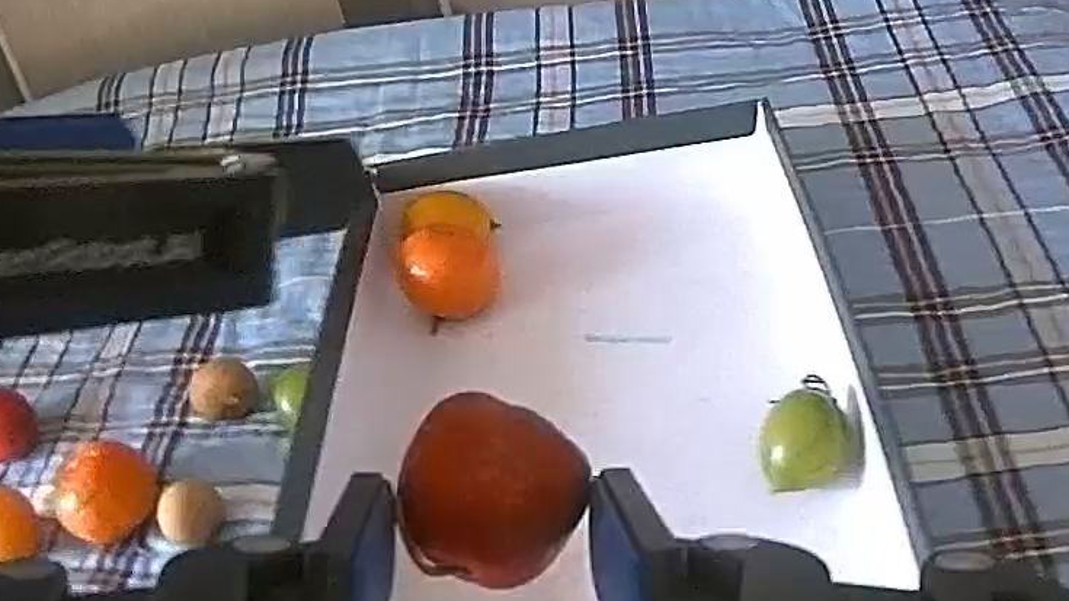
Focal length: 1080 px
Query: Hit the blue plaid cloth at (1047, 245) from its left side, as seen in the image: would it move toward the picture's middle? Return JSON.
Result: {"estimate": "no"}
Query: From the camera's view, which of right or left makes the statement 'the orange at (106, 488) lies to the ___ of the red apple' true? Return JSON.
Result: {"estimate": "left"}
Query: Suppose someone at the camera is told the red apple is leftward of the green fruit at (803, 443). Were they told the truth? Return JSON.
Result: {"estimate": "yes"}
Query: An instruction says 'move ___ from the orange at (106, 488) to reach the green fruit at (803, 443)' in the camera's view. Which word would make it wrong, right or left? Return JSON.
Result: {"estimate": "left"}
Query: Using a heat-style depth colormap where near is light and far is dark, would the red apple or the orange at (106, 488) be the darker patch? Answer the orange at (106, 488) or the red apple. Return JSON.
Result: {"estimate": "the orange"}
